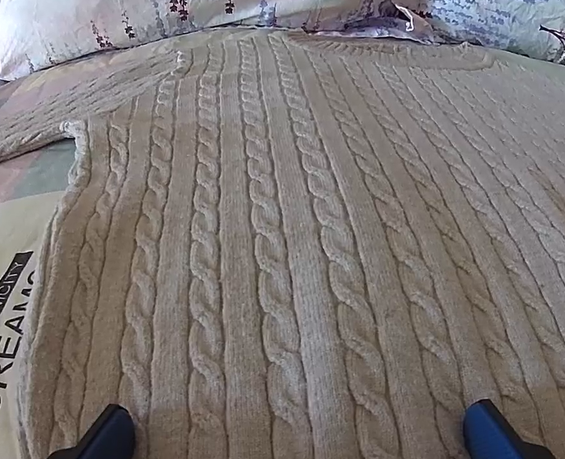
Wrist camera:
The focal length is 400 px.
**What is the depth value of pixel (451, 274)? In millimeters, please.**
roughly 140 millimeters

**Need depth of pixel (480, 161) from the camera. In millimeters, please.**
roughly 205 millimeters

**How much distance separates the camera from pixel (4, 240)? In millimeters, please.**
roughly 183 millimeters

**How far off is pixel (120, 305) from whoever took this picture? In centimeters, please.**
roughly 13.5 centimeters

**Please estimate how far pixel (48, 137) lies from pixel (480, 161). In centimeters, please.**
roughly 28.2 centimeters

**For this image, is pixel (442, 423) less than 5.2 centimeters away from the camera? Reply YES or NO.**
NO

